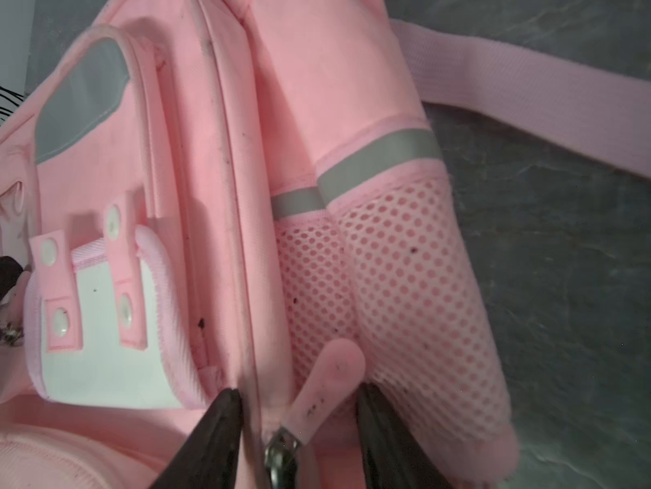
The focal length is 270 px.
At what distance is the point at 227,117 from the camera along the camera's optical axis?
0.294ft

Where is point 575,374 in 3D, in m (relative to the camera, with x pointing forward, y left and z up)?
(0.106, -0.087, -0.043)

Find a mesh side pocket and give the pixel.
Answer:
(394, 271)

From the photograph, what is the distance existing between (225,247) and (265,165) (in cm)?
3.0

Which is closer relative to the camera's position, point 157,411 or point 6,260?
point 157,411

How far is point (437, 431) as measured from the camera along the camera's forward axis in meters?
0.075

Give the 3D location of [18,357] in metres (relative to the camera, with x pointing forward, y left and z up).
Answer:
(0.150, 0.190, -0.065)

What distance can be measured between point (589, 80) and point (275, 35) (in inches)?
4.37

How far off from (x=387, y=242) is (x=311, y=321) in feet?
0.112

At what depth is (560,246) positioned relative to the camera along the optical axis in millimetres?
108

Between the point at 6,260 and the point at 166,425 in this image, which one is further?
the point at 6,260

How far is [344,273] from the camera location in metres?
0.089

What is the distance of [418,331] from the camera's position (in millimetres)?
76

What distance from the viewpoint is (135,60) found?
0.102 m

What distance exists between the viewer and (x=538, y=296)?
0.361 ft

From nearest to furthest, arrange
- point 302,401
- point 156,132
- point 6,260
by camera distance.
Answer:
point 302,401
point 156,132
point 6,260

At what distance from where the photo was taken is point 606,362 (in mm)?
103
